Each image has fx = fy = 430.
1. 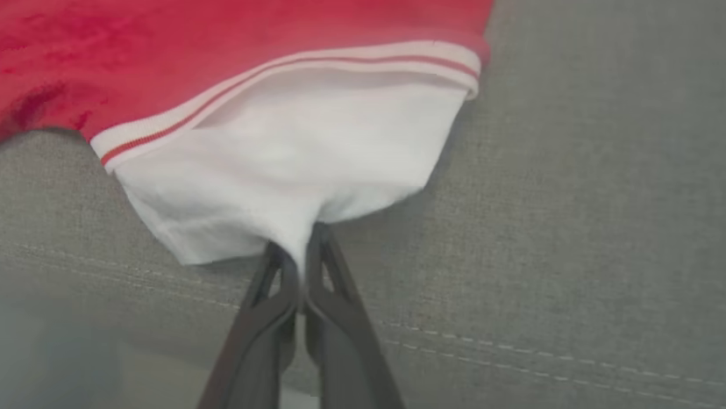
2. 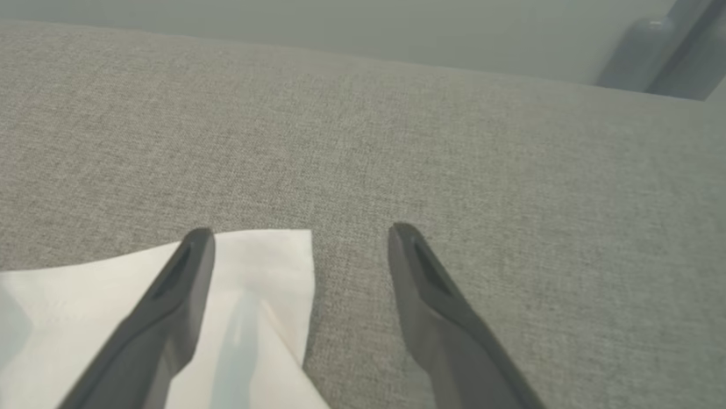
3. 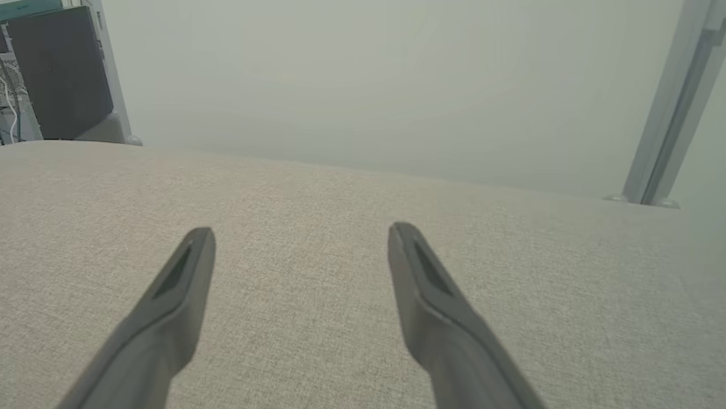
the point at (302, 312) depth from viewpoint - 26.9 cm
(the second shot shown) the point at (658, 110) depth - 18.1 cm
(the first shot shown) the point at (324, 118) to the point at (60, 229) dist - 14.5 cm
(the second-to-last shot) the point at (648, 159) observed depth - 16.5 cm
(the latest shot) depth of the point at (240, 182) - 43.1 cm
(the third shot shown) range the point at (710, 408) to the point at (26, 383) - 35.9 cm
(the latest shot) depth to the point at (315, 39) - 72.8 cm
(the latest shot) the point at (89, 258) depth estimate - 30.3 cm
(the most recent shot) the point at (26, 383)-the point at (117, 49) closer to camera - The point at (26, 383)
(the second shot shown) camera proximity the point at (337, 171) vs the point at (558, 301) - The point at (558, 301)
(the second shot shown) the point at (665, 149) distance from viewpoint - 16.8 cm
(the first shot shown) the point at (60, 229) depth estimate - 19.0 cm
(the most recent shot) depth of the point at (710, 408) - 23.5 cm
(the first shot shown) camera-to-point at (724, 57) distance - 15.8 cm
